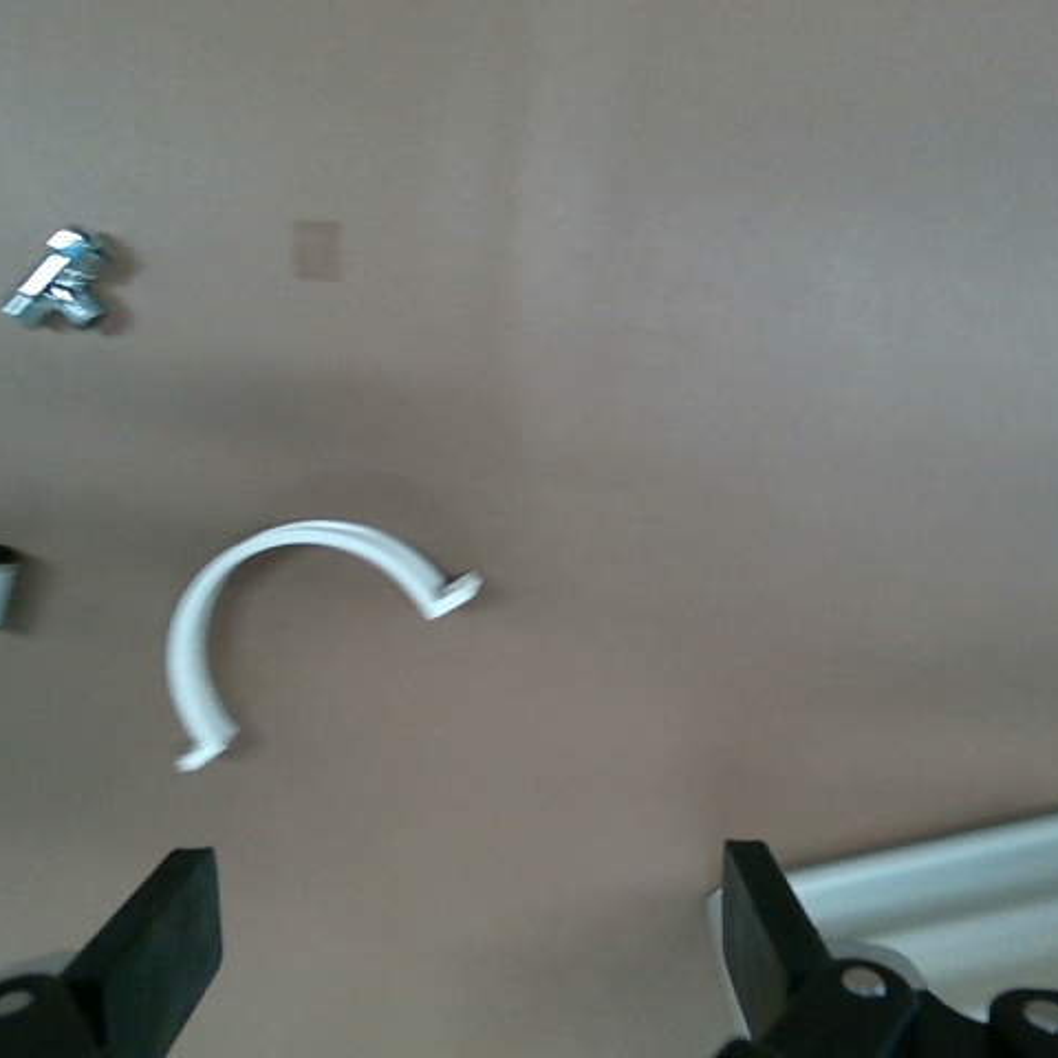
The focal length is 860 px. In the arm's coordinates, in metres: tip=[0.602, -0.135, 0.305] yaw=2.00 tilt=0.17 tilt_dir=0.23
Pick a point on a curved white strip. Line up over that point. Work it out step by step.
Curved white strip: at (201, 710)
Spot straight below the gripper: (528, 507)
Error right in the image ≈ -0.187 m
Error up in the image ≈ -0.110 m
Image right, in the arm's axes = (cos(yaw), sin(yaw)) = (cos(2.00), sin(2.00)) = (-0.416, 0.909)
Image up, in the arm's axes = (-sin(yaw), cos(yaw)) = (-0.909, -0.416)
Move = error right · image right + error up · image up = -0.187 · (-0.416, 0.909) + (-0.110) · (-0.909, -0.416) = (0.178, -0.124) m
Goal = tip + move = (0.602, -0.135) + (0.178, -0.124) = (0.780, -0.259) m
Distance to move = √(0.178² + (-0.124)²) = 0.217 m
Lined up already (within 0.02 m)? 0.217 ≥ 0.02, so no
